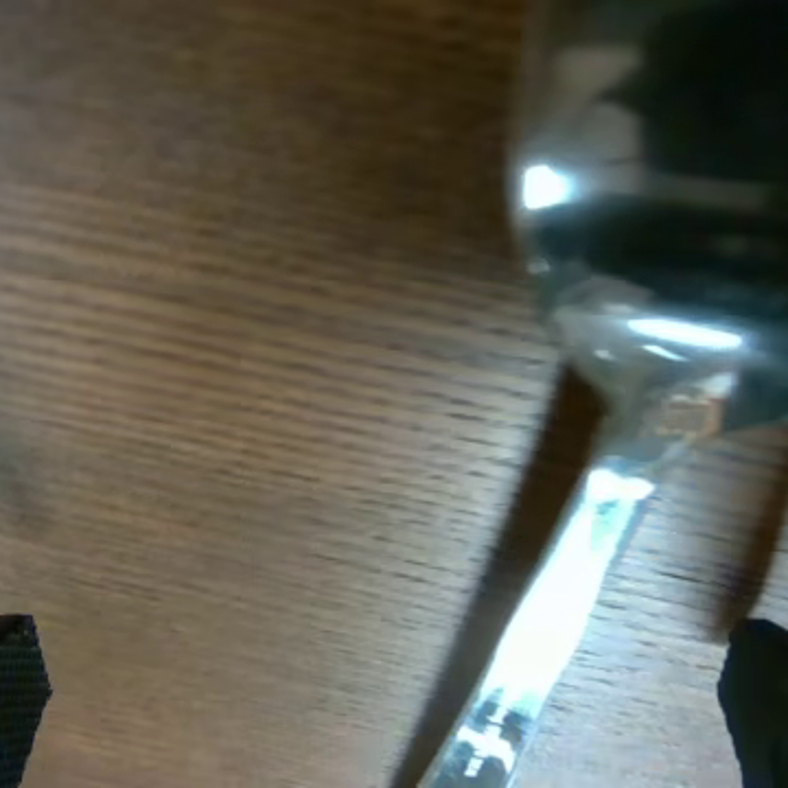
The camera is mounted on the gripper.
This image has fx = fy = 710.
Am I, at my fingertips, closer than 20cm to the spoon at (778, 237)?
yep

